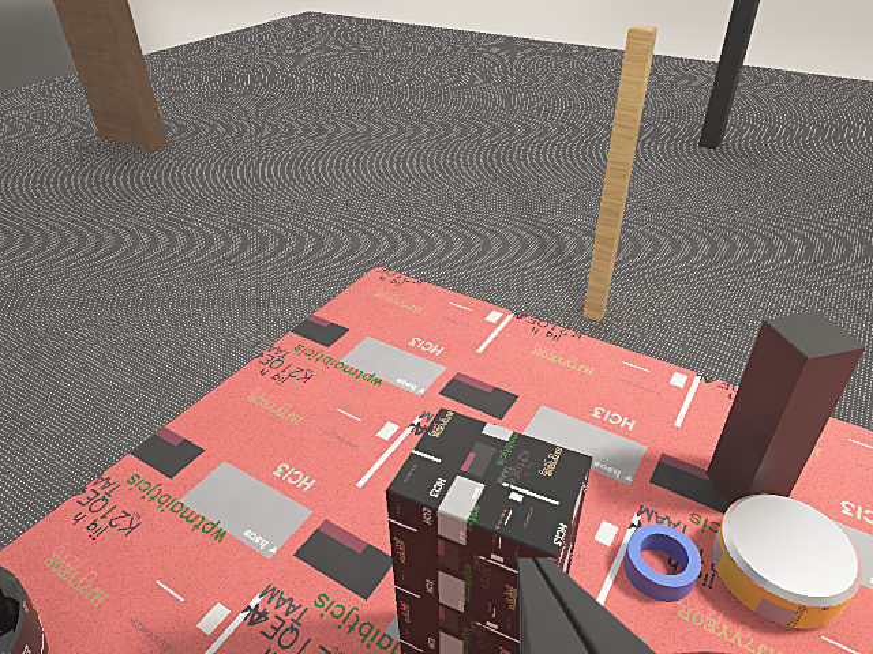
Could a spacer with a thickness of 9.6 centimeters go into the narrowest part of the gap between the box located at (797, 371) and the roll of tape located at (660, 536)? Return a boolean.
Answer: False
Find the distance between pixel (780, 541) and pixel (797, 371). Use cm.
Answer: 11.8
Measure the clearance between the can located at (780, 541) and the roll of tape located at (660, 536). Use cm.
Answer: 1.4
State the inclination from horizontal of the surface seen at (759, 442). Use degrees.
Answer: 90
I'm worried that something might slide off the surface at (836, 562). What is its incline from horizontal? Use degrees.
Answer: 0
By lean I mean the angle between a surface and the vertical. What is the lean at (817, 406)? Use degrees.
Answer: 0
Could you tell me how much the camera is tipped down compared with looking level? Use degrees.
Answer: 37
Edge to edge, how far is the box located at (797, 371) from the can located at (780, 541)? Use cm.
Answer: 0.5
